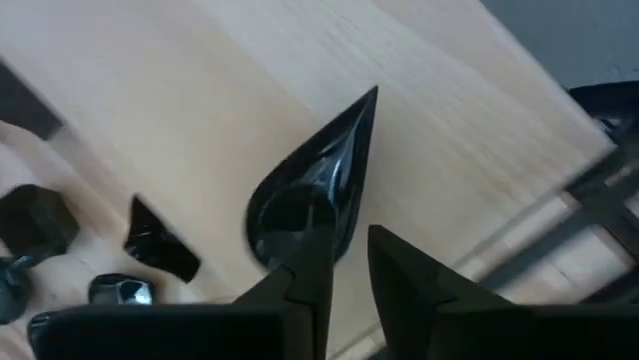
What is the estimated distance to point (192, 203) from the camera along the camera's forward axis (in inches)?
7.49

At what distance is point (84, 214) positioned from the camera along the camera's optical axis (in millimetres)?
392

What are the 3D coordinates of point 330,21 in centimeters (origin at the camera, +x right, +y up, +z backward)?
(0.8, 7.9, -15.7)

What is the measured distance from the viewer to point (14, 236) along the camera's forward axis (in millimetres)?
379

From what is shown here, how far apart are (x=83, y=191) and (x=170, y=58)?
30.0cm

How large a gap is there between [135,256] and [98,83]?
22.8 centimetres

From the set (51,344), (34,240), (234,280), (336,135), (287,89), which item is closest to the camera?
(51,344)

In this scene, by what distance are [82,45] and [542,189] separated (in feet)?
0.85

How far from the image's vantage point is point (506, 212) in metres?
0.16

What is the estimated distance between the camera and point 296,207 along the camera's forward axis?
14.5 cm

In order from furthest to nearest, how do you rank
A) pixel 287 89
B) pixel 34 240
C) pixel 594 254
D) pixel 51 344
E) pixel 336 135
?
pixel 34 240, pixel 594 254, pixel 287 89, pixel 336 135, pixel 51 344

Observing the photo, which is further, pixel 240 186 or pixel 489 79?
pixel 240 186

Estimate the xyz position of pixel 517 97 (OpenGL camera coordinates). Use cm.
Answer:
(9.5, 4.0, -14.9)

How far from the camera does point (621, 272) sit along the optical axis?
27.8cm

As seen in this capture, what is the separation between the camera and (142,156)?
19.1 cm

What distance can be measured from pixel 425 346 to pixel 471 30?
0.14 meters

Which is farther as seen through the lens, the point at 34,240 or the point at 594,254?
the point at 34,240

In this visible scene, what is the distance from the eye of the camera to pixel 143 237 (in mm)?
350

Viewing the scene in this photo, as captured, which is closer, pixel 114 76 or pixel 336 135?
pixel 336 135

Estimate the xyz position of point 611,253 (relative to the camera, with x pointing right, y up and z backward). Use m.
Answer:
(0.260, -0.061, -0.280)

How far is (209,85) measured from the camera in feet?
0.57

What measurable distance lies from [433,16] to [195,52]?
0.400 feet

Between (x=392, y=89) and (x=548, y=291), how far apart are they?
0.866 ft
